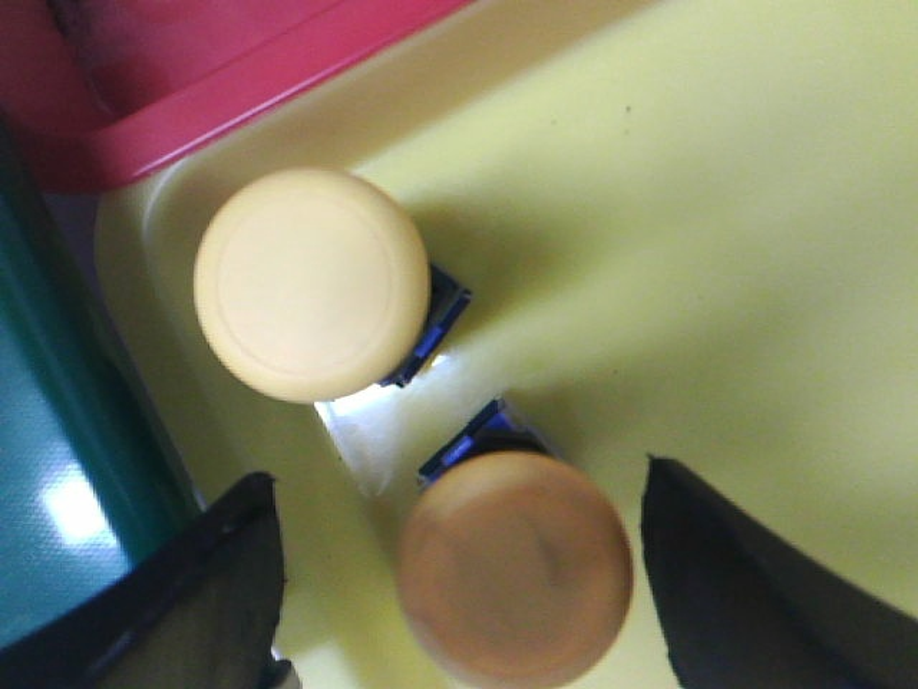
To push the yellow tray @ (664, 187) off the nearer of the photo's left and right edges, which side of it do I poke, right or left? left
A vertical line starts at the photo's centre and slides sideways. To reach a side edge without ever crossing the yellow button @ (313, 272), which way should it slide, left or right? right
If arms enter from the left and right edges of the photo and the nearer arm always does the grasp, should the right arm take the yellow tray @ (664, 187)? yes
